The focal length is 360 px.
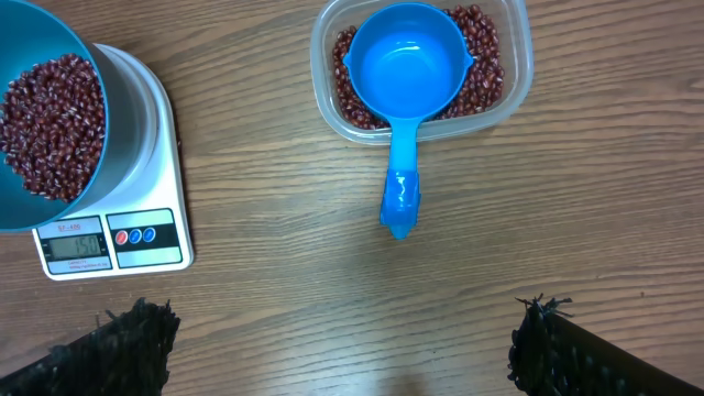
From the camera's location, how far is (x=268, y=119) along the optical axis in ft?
1.129

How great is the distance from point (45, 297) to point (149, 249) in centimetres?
14.0

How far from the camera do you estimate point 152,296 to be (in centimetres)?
36.3

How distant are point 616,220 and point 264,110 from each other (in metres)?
0.345

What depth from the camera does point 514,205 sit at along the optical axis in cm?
33.2

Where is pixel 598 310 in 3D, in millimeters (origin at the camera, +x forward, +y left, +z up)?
(332, -235, -108)

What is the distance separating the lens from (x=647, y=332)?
33.0 cm

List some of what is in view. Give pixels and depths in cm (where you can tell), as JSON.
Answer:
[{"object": "clear tub", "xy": [525, 55]}, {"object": "blue scoop", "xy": [409, 59], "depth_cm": 29.9}]

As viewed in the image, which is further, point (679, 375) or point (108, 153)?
point (679, 375)

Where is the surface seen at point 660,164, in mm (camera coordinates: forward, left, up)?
(320, -283, 29)

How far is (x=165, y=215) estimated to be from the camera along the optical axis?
0.336 metres

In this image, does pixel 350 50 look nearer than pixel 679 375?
Yes

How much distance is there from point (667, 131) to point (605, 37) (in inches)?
3.97

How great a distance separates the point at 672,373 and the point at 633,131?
0.750 feet

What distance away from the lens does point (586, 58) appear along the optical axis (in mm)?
320

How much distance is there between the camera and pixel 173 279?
360mm

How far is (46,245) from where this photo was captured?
348 millimetres

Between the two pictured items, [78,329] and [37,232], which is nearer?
[37,232]
